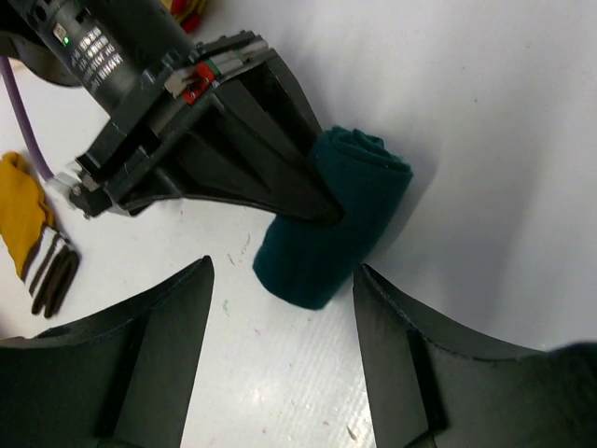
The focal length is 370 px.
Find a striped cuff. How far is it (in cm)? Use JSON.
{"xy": [52, 260], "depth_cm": 33.4}
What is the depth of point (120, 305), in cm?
9.5
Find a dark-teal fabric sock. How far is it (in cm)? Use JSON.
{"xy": [303, 261], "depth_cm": 18.4}
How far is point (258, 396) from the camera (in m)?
0.22
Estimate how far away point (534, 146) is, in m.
0.16
